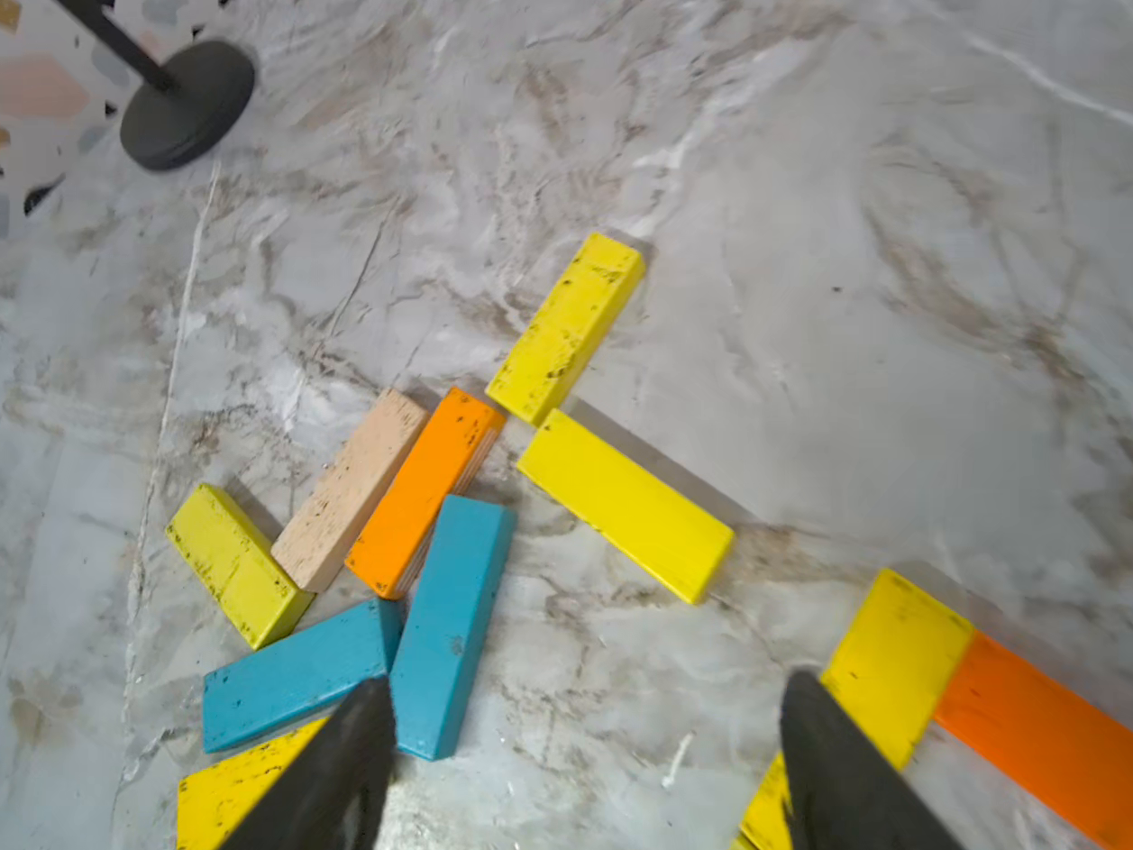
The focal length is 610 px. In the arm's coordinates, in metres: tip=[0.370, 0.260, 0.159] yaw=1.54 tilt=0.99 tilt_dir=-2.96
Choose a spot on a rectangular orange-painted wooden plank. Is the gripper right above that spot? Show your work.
Rectangular orange-painted wooden plank: at (1131, 799)
Going straight down, the gripper lands at: (709, 711)
Offset right in the picture ≈ 0.113 m
Offset up in the picture ≈ -0.019 m
Picture right, in the arm's axes = (cos(yaw), sin(yaw)) = (cos(1.54), sin(1.54)) = (0.031, 1.000)
Picture up, in the arm's axes = (-sin(yaw), cos(yaw)) = (-1.000, 0.031)
Move = offset right × picture right + offset up × picture up = 0.113 × (0.031, 1.000) + (-0.019) × (-1.000, 0.031) = (0.023, 0.112) m
New position = tip + move = (0.370, 0.260) + (0.023, 0.112) = (0.393, 0.372) m
Length of the move = √(0.023² + 0.112²) = 0.114 m
Lined up (within 0.02 m)? 0.114 ≥ 0.02, so no
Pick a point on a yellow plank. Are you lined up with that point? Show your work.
Yellow plank: at (902, 645)
Going straight down, the gripper lands at: (709, 711)
Offset right in the picture ≈ 0.064 m
Offset up in the picture ≈ 0.017 m
Picture right, in the arm's axes = (cos(yaw), sin(yaw)) = (cos(1.54), sin(1.54)) = (0.031, 1.000)
Picture up, in the arm's axes = (-sin(yaw), cos(yaw)) = (-1.000, 0.031)
Move = offset right × picture right + offset up × picture up = 0.064 × (0.031, 1.000) + 0.017 × (-1.000, 0.031) = (-0.015, 0.065) m
New position = tip + move = (0.370, 0.260) + (-0.015, 0.065) = (0.355, 0.325) m
Length of the move = √((-0.015)² + 0.065²) = 0.067 m
Lined up (within 0.02 m)? 0.067 ≥ 0.02, so no
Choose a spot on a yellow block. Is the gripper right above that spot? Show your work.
Yellow block: at (554, 349)
Going straight down, the gripper lands at: (709, 711)
Offset right in the picture ≈ -0.055 m
Offset up in the picture ≈ 0.132 m
Picture right, in the arm's axes = (cos(yaw), sin(yaw)) = (cos(1.54), sin(1.54)) = (0.031, 1.000)
Picture up, in the arm's axes = (-sin(yaw), cos(yaw)) = (-1.000, 0.031)
Move = offset right × picture right + offset up × picture up = -0.055 × (0.031, 1.000) + 0.132 × (-1.000, 0.031) = (-0.134, -0.051) m
New position = tip + move = (0.370, 0.260) + (-0.134, -0.051) = (0.236, 0.209) m
Length of the move = √((-0.134)² + (-0.051)²) = 0.143 m
Lined up (within 0.02 m)? 0.143 ≥ 0.02, so no
